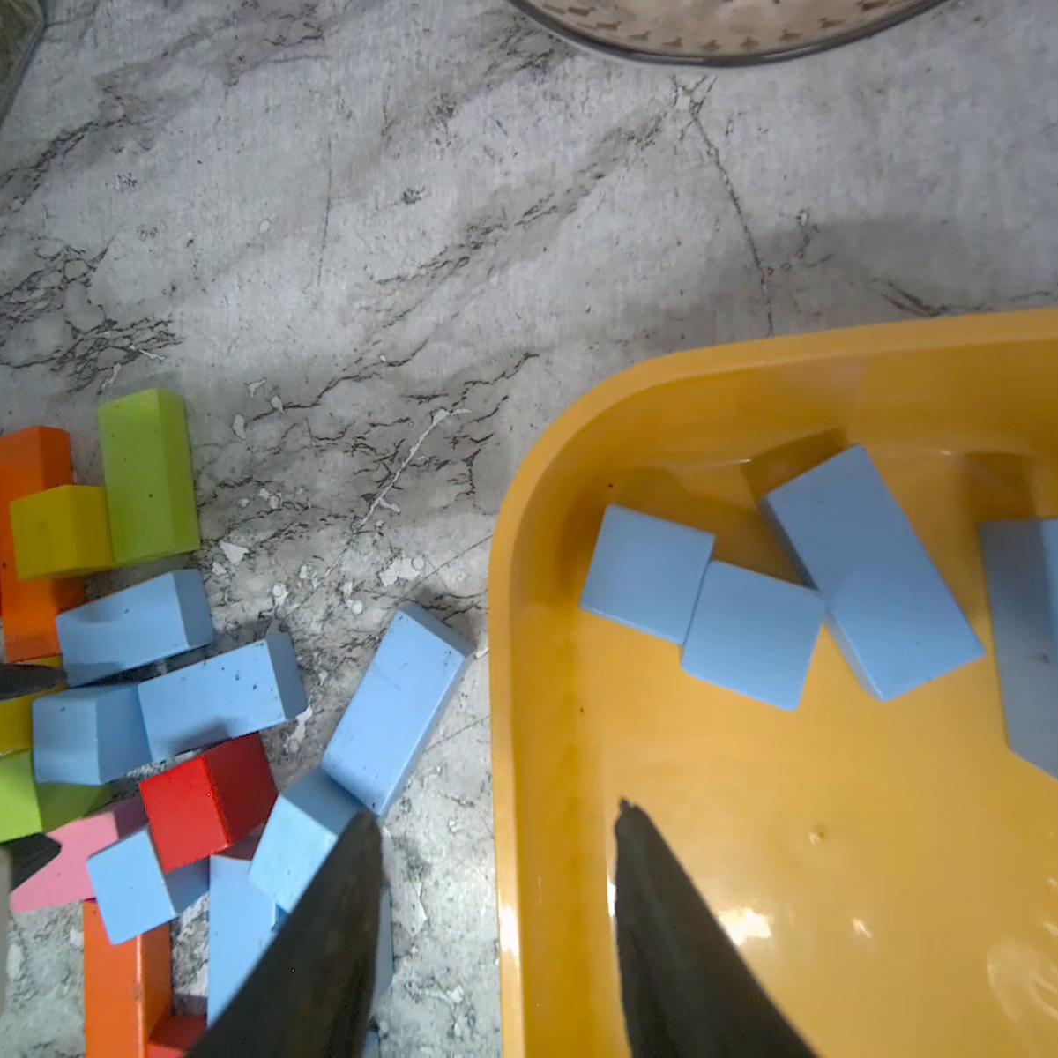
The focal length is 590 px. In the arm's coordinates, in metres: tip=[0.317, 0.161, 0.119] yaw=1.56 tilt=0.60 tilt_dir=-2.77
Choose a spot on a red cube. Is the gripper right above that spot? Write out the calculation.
Red cube: pixel (206, 799)
Going straight down, the gripper lands at: (576, 719)
Offset right in the picture ≈ -0.126 m
Offset up in the picture ≈ -0.031 m
Picture right, in the arm's axes = (cos(yaw), sin(yaw)) = (cos(1.56), sin(1.56)) = (0.011, 1.000)
Picture up, in the arm's axes = (-sin(yaw), cos(yaw)) = (-1.000, 0.011)
Move = offset right · picture right + offset up · picture up = -0.126 · (0.011, 1.000) + (-0.031) · (-1.000, 0.011) = (0.030, -0.126) m
Target = tip + move = (0.317, 0.161) + (0.030, -0.126) = (0.347, 0.035) m
Distance to move = √(0.030² + (-0.126)²) = 0.130 m
Lined up (within 0.02 m)? 0.130 ≥ 0.02, so no
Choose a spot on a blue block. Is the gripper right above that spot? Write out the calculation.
Blue block: pixel (1053, 563)
Going straight down, the gripper lands at: (576, 719)
Offset right in the picture ≈ 0.117 m
Offset up in the picture ≈ 0.044 m
Picture right, in the arm's axes = (cos(yaw), sin(yaw)) = (cos(1.56), sin(1.56)) = (0.011, 1.000)
Picture up, in the arm's axes = (-sin(yaw), cos(yaw)) = (-1.000, 0.011)
Move = offset right · picture right + offset up · picture up = 0.117 · (0.011, 1.000) + 0.044 · (-1.000, 0.011) = (-0.043, 0.117) m
Target = tip + move = (0.317, 0.161) + (-0.043, 0.117) = (0.274, 0.278) m
Distance to move = √((-0.043)² + 0.117²) = 0.125 m
Lined up (within 0.02 m)? 0.125 ≥ 0.02, so no
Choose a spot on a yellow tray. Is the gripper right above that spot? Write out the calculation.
Yellow tray: pixel (953, 909)
Going straight down, the gripper lands at: (576, 719)
Offset right in the picture ≈ 0.104 m
Offset up in the picture ≈ -0.046 m
Picture right, in the arm's axes = (cos(yaw), sin(yaw)) = (cos(1.56), sin(1.56)) = (0.011, 1.000)
Picture up, in the arm's axes = (-sin(yaw), cos(yaw)) = (-1.000, 0.011)
Move = offset right · picture right + offset up · picture up = 0.104 · (0.011, 1.000) + (-0.046) · (-1.000, 0.011) = (0.047, 0.103) m
Target = tip + move = (0.317, 0.161) + (0.047, 0.103) = (0.364, 0.264) m
Distance to move = √(0.047² + 0.103²) = 0.113 m
Lined up (within 0.02 m)? 0.113 ≥ 0.02, so no
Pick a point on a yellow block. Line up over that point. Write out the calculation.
Yellow block: pixel (59, 519)
Going straight down, the gripper lands at: (576, 719)
Offset right in the picture ≈ -0.194 m
Offset up in the picture ≈ 0.059 m
Picture right, in the arm's axes = (cos(yaw), sin(yaw)) = (cos(1.56), sin(1.56)) = (0.011, 1.000)
Picture up, in the arm's axes = (-sin(yaw), cos(yaw)) = (-1.000, 0.011)
Move = offset right · picture right + offset up · picture up = -0.194 · (0.011, 1.000) + 0.059 · (-1.000, 0.011) = (-0.061, -0.193) m
Target = tip + move = (0.317, 0.161) + (-0.061, -0.193) = (0.256, -0.032) m
Distance to move = √((-0.061)² + (-0.193)²) = 0.202 m
Lined up to begin with (within 0.02 m)? 0.202 ≥ 0.02, so no
